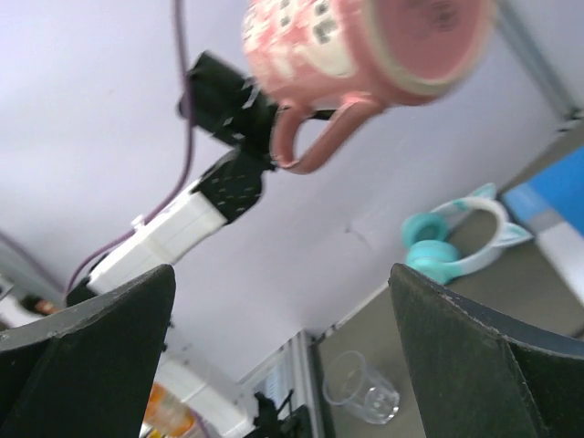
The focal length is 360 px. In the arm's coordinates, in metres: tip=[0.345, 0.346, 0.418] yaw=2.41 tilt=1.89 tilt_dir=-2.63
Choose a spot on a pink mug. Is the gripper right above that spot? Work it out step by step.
Pink mug: at (358, 57)
Going straight down, the gripper lands: below the picture
Gap right in the picture: about 0.078 m
Gap up in the picture: about 0.033 m
Picture right, in the arm's axes = (cos(yaw), sin(yaw)) = (cos(2.41), sin(2.41)) = (-0.744, 0.668)
Picture up, in the arm's axes = (-sin(yaw), cos(yaw)) = (-0.668, -0.744)
Move = gap right * picture right + gap up * picture up = 0.078 * (-0.744, 0.668) + 0.033 * (-0.668, -0.744) = (-0.080, 0.028) m
Goal = tip + move = (0.345, 0.346) + (-0.080, 0.028) = (0.265, 0.374) m
Distance to move = sqrt((-0.080)^2 + 0.028^2) = 0.085 m
Lined up (within 0.02 m)? 0.085 >= 0.02, so no
